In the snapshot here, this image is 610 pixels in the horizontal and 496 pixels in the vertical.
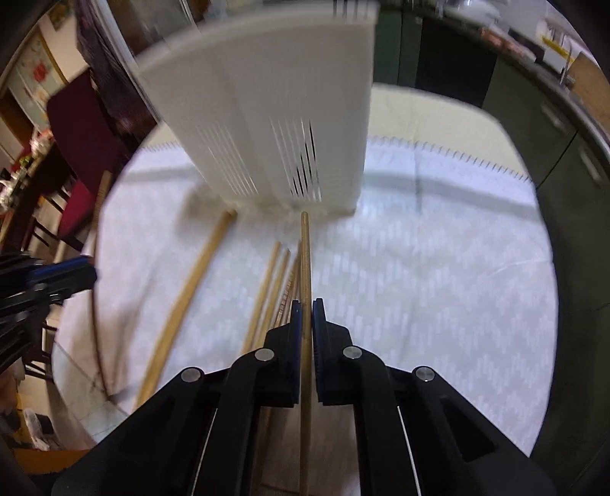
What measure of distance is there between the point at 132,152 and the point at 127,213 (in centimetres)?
207.4

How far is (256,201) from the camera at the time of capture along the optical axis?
210 millimetres

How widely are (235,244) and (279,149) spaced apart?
3.79 inches

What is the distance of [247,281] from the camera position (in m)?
0.187

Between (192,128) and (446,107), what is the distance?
1.149 feet

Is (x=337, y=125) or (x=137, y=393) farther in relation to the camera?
(x=137, y=393)

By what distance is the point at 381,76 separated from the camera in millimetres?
1269

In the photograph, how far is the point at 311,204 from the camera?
19.7 cm

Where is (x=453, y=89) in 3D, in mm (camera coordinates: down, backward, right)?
(-760, -727, 701)

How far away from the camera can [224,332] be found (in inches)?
6.75

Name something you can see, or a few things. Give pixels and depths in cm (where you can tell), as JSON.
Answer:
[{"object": "lighter wooden chopstick", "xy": [305, 260]}, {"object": "holder", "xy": [275, 115], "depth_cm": 11.5}]

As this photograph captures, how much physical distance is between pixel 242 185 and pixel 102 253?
230 mm

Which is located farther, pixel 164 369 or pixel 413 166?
pixel 413 166

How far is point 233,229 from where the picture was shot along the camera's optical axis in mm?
209

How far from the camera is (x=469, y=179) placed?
0.655 feet

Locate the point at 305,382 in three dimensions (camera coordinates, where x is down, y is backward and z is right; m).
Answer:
(0.075, -0.121, 0.001)

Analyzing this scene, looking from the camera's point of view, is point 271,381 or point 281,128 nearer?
point 271,381

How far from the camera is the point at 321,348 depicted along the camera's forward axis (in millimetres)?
83
